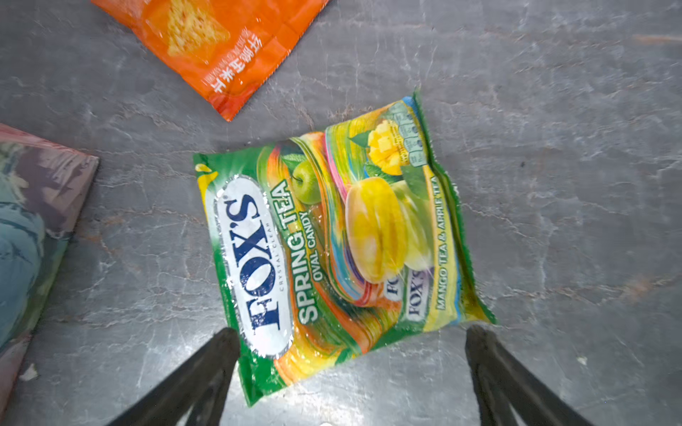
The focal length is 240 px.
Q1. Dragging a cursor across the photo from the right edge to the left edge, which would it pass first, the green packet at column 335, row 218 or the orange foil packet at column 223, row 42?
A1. The green packet

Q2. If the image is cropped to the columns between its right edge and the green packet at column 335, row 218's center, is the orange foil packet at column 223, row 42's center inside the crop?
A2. No

